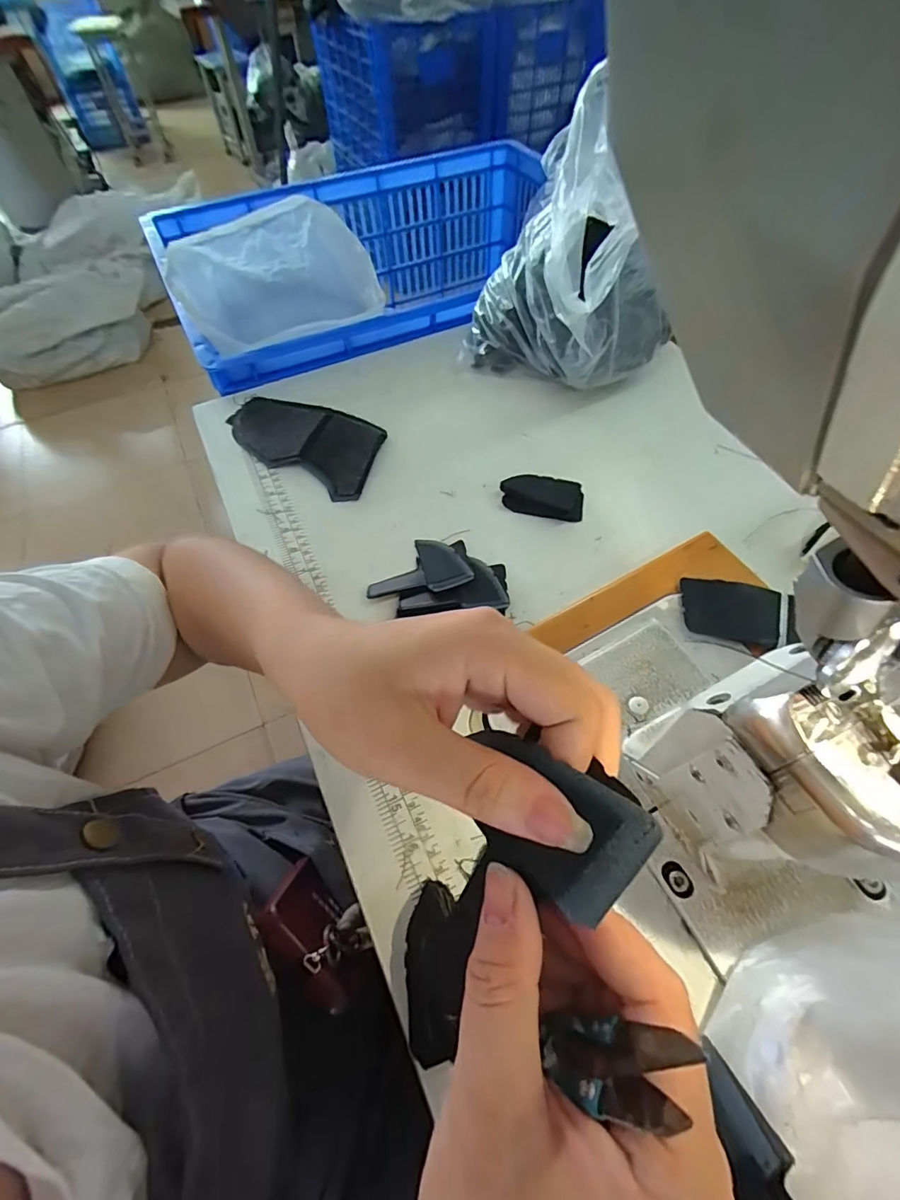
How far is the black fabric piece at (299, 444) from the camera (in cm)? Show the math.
Opposite edges: (228, 418), (366, 481)
Real size ≈ 15.3 cm
Apparent size = √((366 - 228)² + (481 - 418)²) = 152 px
Focal length ≈ 490 px
Distance = focal length · real size / apparent size = 490 · 15.3 / 152 = 49.3 cm
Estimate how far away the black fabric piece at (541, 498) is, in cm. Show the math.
Opposite edges: (499, 489), (583, 504)
Real size ≈ 7.8 cm
Apparent size = √((583 - 499)² + (504 - 489)²) = 85 px
Distance = focal length · real size / apparent size = 490 · 7.8 / 85 = 45.0 cm
